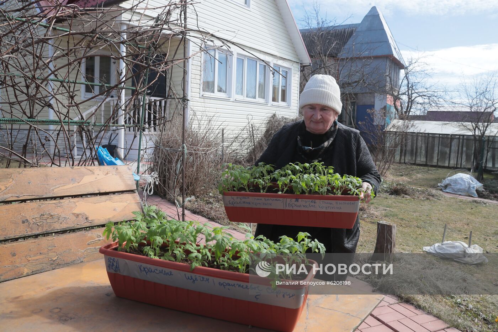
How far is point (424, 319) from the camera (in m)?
2.83
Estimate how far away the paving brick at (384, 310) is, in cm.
289.3
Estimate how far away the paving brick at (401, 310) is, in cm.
296.9
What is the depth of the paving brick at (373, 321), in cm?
259.2
